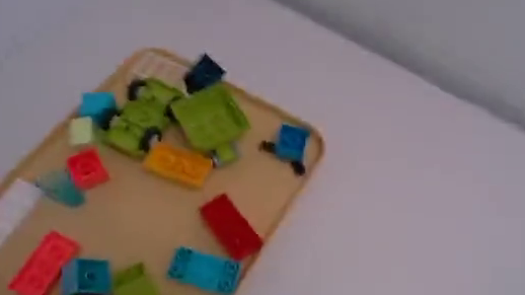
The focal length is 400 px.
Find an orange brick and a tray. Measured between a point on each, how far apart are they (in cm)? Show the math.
Orange brick: at (178, 165), depth ≈ 41.5 cm
Tray: at (155, 224), depth ≈ 40.5 cm
Gap in the image plane ≈ 6.5 cm
Depth gap = 41.5 − 40.5 = 1.0 cm
Distance = √(gap in the image plane² + depth gap²) = √(6.5² + 1.0²) = 6.6 cm
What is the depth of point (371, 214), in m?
0.43
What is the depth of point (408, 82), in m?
0.52
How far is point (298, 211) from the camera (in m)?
0.43
